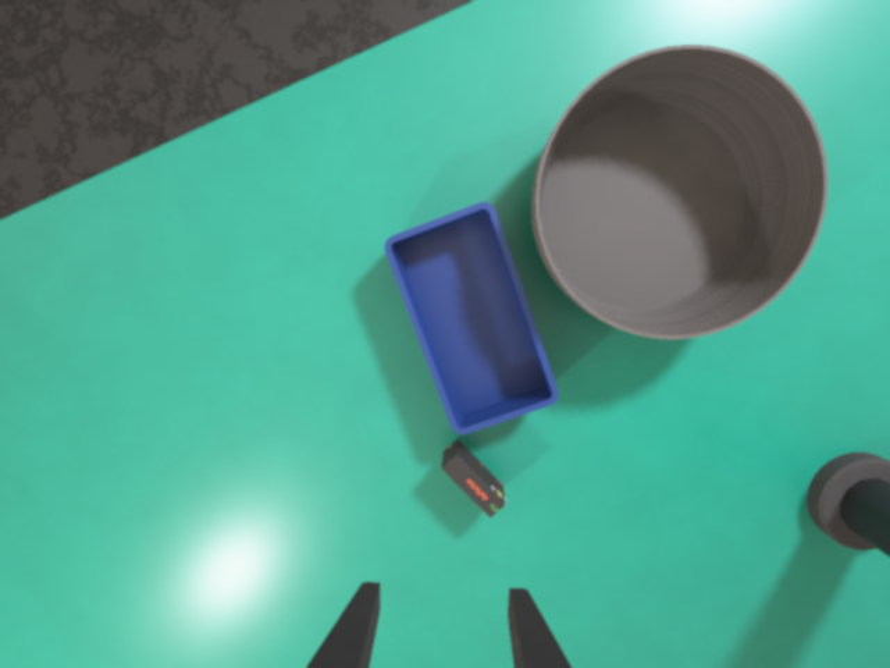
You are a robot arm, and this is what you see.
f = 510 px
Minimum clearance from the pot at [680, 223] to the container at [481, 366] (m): 0.022 meters
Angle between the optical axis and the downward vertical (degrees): 8°
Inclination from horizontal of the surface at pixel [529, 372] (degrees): 0°
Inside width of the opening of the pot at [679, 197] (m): 0.206 meters
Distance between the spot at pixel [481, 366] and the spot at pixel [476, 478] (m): 0.102 meters
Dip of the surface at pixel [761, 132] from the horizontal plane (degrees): 80°
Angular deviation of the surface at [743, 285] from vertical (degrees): 9°
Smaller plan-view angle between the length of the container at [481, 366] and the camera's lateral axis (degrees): 70°
